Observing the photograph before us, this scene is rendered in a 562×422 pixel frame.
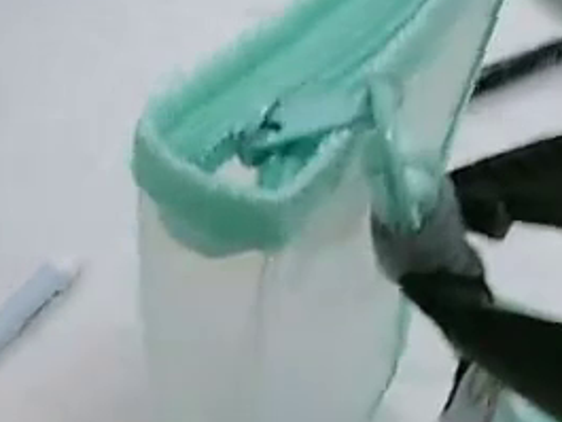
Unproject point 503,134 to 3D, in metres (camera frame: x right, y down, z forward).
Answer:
(0.088, -0.030, 0.392)

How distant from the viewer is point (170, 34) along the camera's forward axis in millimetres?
454

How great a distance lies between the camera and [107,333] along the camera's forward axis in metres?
0.385

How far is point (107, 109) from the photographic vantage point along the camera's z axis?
0.441 metres

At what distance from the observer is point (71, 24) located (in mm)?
470

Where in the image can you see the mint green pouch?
(259, 355)

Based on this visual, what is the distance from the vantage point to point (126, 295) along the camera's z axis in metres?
0.392

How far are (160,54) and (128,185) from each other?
0.228ft

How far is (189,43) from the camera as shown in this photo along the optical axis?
0.449 meters

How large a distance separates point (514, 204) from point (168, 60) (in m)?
0.270

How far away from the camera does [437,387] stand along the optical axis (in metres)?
0.345

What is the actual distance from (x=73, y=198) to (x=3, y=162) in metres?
0.043

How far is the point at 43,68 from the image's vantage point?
46.0 centimetres

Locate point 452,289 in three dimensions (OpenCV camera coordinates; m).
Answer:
(0.036, 0.017, 0.203)
